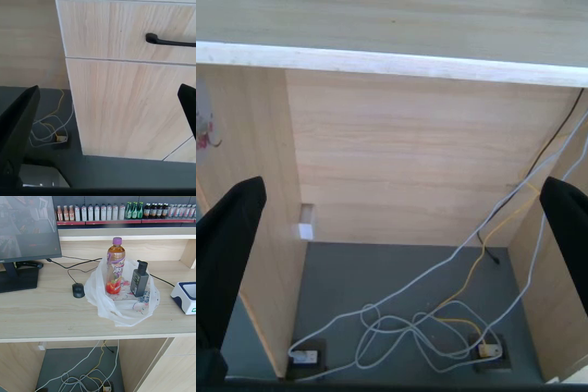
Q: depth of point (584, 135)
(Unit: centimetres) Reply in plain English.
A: Its depth is about 95.5 cm.
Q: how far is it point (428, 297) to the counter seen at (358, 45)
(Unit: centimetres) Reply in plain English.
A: Roughly 104.5 cm in a straight line.
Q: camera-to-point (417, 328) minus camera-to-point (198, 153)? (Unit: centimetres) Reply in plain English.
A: By about 73.7 cm.
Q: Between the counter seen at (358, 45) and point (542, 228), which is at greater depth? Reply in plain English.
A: That would be point (542, 228).
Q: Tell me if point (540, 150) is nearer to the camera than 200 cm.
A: yes
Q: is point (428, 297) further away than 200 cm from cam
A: no
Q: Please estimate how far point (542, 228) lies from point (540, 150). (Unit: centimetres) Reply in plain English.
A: Just about 25.1 cm.
